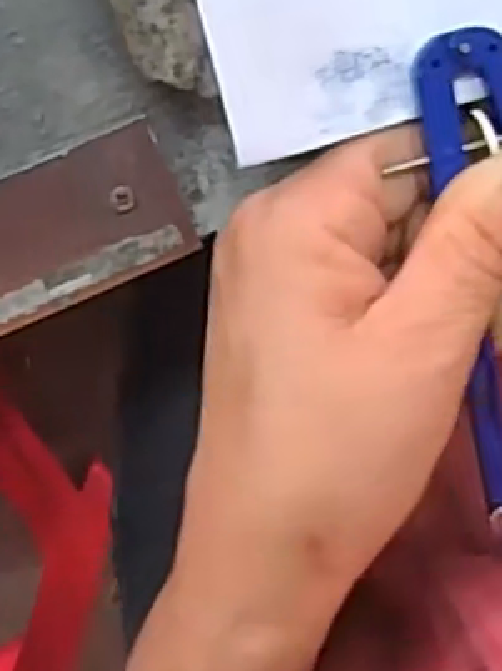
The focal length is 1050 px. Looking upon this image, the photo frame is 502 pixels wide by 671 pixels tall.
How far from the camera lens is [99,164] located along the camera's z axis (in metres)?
0.260

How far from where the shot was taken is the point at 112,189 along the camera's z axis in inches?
10.29

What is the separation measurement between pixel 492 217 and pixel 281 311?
0.050 metres

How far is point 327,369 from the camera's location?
0.733 ft

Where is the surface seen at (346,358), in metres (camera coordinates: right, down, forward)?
(0.020, 0.004, 0.224)

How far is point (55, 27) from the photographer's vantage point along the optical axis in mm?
252

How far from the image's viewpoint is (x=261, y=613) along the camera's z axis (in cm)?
23.3

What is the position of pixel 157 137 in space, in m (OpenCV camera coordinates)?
(-0.024, -0.050, 0.262)

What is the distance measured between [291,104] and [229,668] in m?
0.124

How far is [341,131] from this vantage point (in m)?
0.239

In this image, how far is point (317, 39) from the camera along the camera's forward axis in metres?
0.233

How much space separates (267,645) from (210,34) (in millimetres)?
132

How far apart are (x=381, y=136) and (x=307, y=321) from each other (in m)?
0.050

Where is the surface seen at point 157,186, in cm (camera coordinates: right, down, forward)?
(-2.4, -3.8, 26.5)

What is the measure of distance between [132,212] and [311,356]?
68 millimetres

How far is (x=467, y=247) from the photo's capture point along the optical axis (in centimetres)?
23.1

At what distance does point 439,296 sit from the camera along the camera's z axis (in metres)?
0.229

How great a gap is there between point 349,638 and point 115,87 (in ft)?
0.506
